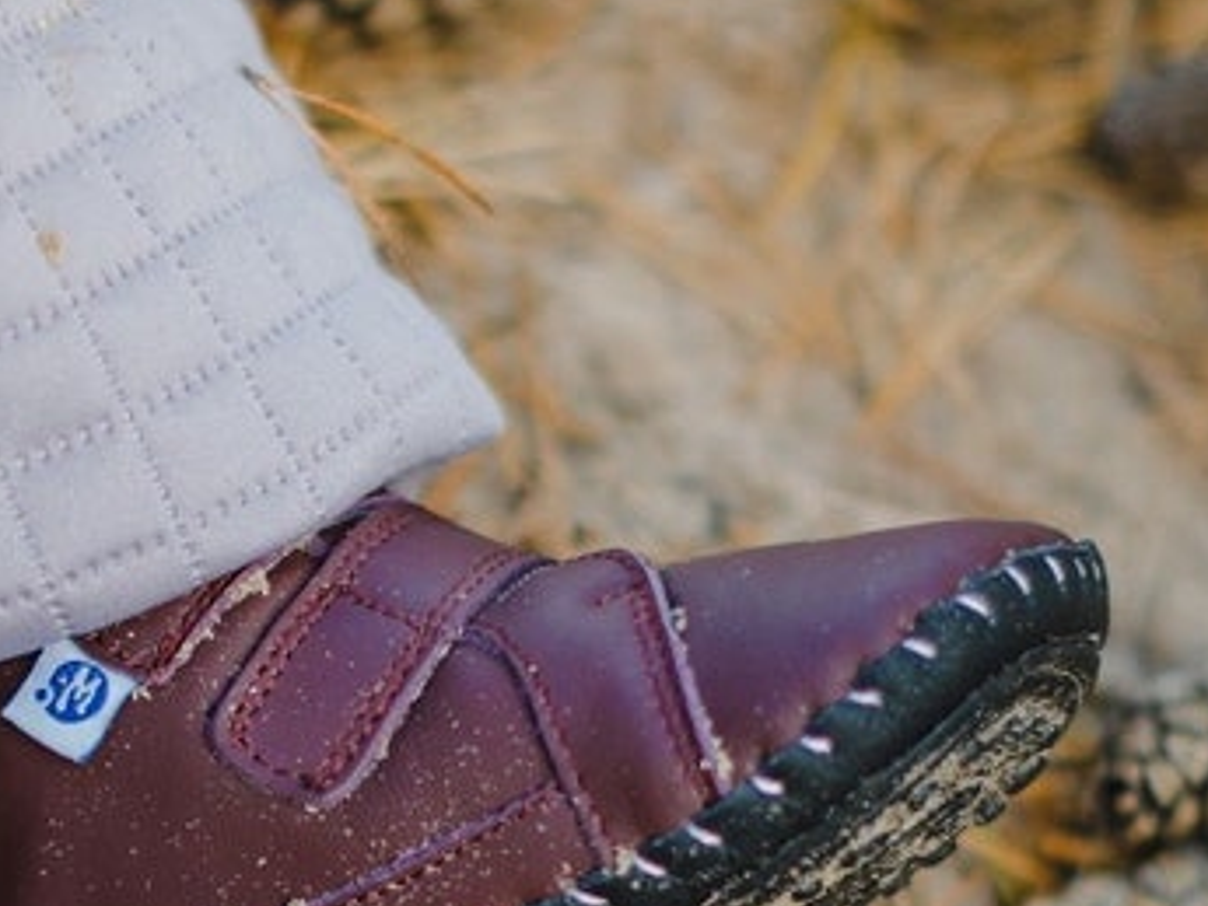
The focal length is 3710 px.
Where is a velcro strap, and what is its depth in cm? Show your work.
Pixel: (358, 652)
Edge pixels: (250, 778), (460, 529)
Span in pixels = √((460 - 250)² + (778 - 529)²) = 326 px
Real span ≈ 3.8 cm
Distance = focal length · real span / span in pixels = 3710 · 3.8 / 326 = 43.2 cm
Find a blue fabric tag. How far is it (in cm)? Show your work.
Pixel: (68, 701)
Edge pixels: (22, 732), (117, 669)
Span in pixels = √((117 - 22)² + (732 - 669)²) = 114 px
Real span ≈ 1.3 cm
Distance = focal length · real span / span in pixels = 3710 · 1.3 / 114 = 42.3 cm
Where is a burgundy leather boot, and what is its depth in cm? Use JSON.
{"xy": [439, 823], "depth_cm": 42.3}
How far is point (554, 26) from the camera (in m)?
0.57
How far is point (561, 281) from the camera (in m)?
0.53
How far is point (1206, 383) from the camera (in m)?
0.56
